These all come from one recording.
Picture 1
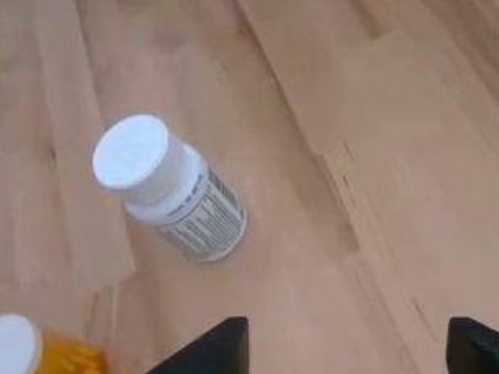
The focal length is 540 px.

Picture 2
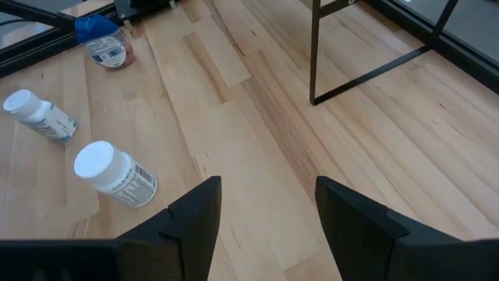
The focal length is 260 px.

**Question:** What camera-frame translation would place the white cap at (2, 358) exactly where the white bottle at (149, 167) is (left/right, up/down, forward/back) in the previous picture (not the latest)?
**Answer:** Right by 8.2cm, up by 9.7cm and back by 1.8cm

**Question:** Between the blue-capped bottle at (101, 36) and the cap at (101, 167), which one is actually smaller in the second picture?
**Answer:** The cap

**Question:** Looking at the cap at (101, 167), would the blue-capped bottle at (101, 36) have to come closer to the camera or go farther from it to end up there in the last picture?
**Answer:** Closer

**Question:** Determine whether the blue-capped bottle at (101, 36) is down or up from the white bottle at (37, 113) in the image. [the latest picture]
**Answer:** Up

